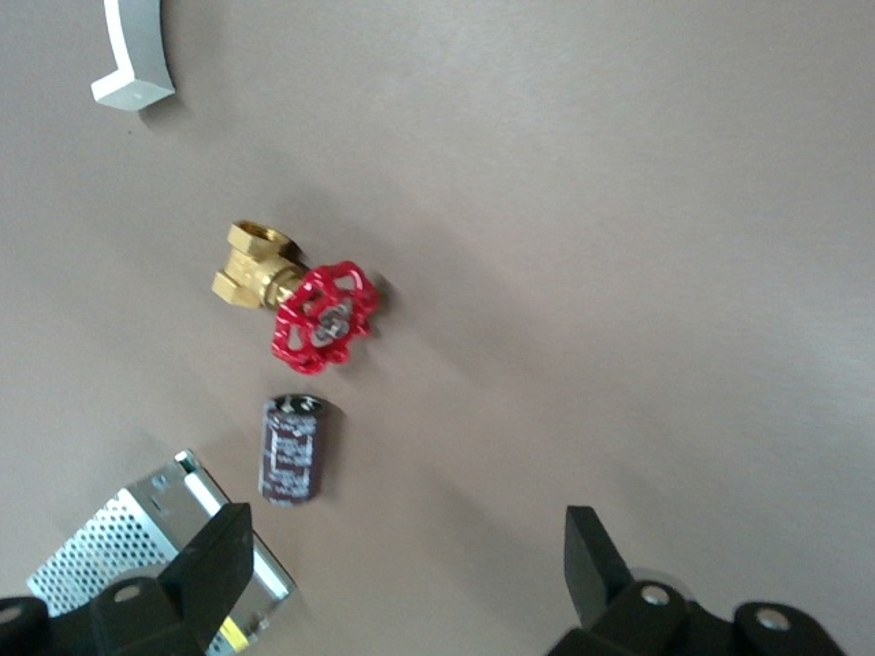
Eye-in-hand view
If the dark brown cylindrical capacitor at column 290, row 479 slid straight away from the gripper, which way would it move across this image, left or right?
left
After a top-bottom mirror of this image, would the dark brown cylindrical capacitor at column 290, row 479 sit in the right or left half?
left
Were the photo printed and hung upside down on a wall, which of the red-handled brass valve at column 323, row 304 or the dark brown cylindrical capacitor at column 290, row 479 would be seen nearer the floor?
the red-handled brass valve
Sorting the dark brown cylindrical capacitor at column 290, row 479 and the red-handled brass valve at column 323, row 304 by pixel row counted from the top, smallest first, which ends up first in the list: the dark brown cylindrical capacitor at column 290, row 479 or the red-handled brass valve at column 323, row 304?
the red-handled brass valve
